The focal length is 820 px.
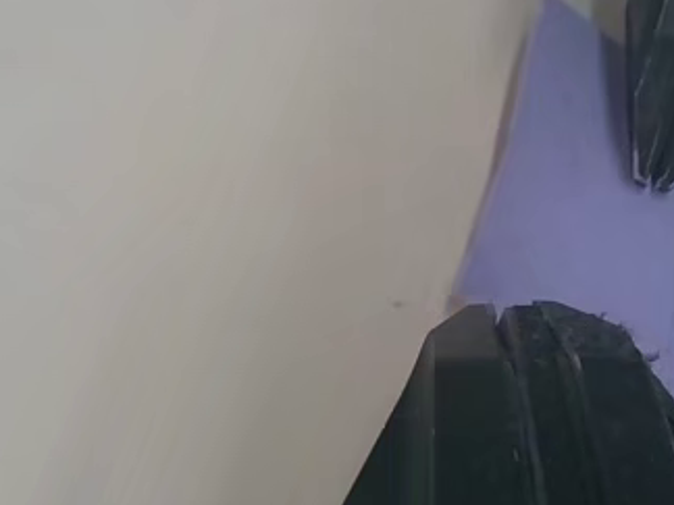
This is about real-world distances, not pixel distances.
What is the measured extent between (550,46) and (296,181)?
0.223 ft

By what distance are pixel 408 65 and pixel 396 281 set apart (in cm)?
6.2

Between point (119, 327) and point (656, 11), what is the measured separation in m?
0.124

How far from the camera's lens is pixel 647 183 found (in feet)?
0.529

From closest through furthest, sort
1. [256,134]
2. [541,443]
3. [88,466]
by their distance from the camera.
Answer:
[541,443]
[88,466]
[256,134]

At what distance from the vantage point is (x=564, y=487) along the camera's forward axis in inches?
2.31

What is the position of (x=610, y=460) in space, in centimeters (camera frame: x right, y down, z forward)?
(2.1, 1.6, 6.0)

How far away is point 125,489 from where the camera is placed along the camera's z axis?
0.148 metres

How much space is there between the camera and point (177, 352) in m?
0.162

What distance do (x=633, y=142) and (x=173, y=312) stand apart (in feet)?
0.325

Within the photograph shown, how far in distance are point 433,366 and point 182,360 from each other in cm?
9.5

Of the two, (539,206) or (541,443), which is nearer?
(541,443)

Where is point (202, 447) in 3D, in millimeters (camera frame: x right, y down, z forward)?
(-23, 35, 150)

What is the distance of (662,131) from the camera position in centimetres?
15.8

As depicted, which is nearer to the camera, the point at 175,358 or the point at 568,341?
the point at 568,341

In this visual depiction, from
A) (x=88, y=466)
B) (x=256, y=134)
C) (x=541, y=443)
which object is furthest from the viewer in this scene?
(x=256, y=134)

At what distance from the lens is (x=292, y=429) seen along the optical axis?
5.88 inches

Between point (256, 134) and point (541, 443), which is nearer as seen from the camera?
point (541, 443)

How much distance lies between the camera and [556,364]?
0.231 ft

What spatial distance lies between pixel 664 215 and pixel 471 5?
0.080 metres

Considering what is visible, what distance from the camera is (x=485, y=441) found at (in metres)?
0.064

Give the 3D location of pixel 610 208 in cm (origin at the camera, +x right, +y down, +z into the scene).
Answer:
(5.6, -0.9, 16.2)

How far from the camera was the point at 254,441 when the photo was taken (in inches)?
5.88
